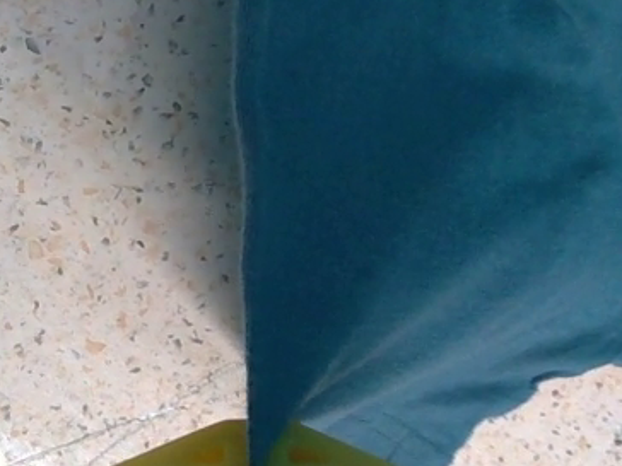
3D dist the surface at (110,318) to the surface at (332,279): 60 mm
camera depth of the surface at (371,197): 188 mm
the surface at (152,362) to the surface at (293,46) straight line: 93 mm
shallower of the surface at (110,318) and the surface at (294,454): The surface at (294,454)
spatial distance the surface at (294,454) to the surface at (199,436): 12 mm
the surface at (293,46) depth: 175 mm
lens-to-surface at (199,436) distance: 84 mm
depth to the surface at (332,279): 179 mm
